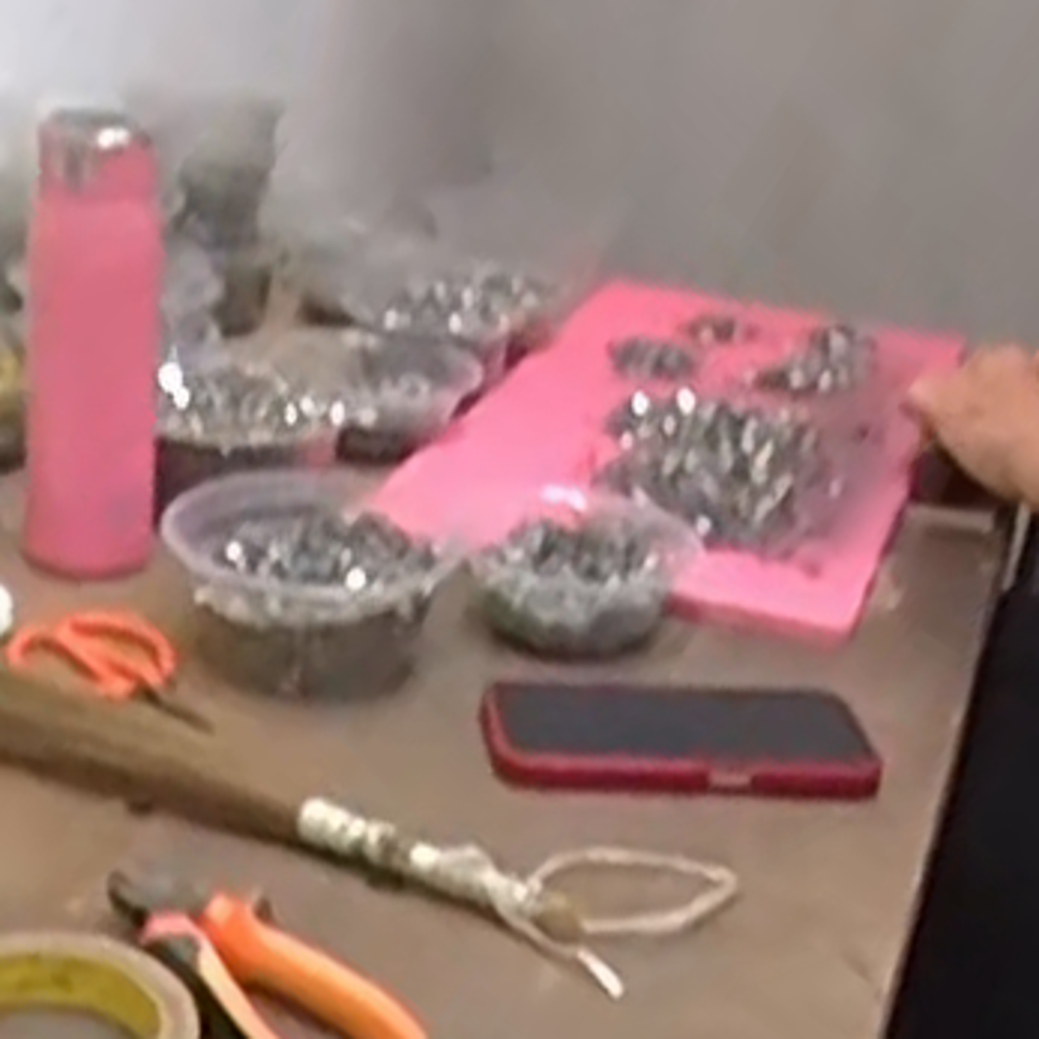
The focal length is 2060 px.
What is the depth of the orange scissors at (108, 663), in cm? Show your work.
Edge pixels: (3, 651), (214, 725)
True span across the line of sight ≈ 9.9 cm
Apparent span = √((214 − 3)² + (725 − 651)²) = 224 px
Depth = focal length × true span ÷ apparent span = 2060 × 9.9 ÷ 224 = 91.0 cm
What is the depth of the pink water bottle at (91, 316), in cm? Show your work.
Edge pixels: (97, 110), (91, 579)
True span across the line of sight ≈ 22.7 cm
Apparent span = √((97 − 91)² + (579 − 110)²) = 469 px
Depth = focal length × true span ÷ apparent span = 2060 × 22.7 ÷ 469 = 99.7 cm
